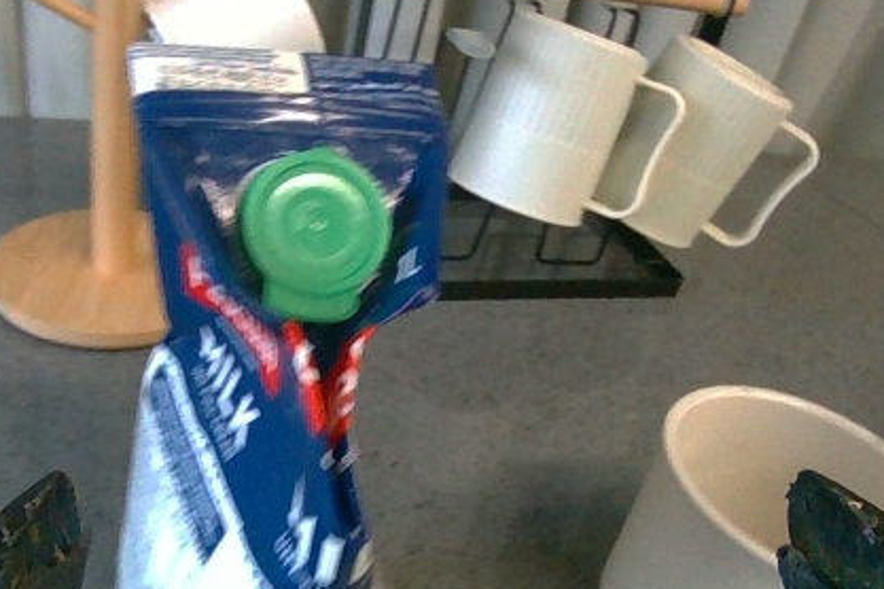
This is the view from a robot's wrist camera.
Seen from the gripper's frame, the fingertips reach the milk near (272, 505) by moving 24 millimetres left, 55 millimetres down and 55 millimetres forward.
